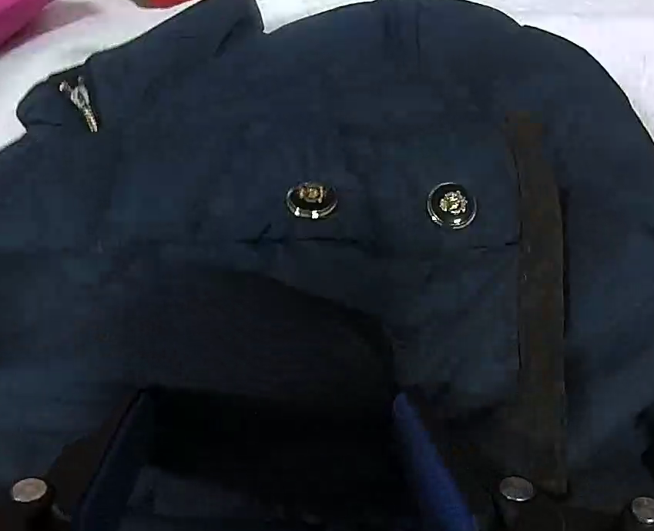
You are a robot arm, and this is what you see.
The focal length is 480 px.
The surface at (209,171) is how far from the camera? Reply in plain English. I'd say 141 mm.
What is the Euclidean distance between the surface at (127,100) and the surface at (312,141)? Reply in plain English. Straight line: 159 mm.
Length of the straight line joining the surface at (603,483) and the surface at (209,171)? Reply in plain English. The distance is about 143 mm.
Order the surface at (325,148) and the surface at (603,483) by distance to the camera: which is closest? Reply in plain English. The surface at (603,483) is the nearer one.
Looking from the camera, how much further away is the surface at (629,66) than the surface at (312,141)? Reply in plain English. About 89 mm.
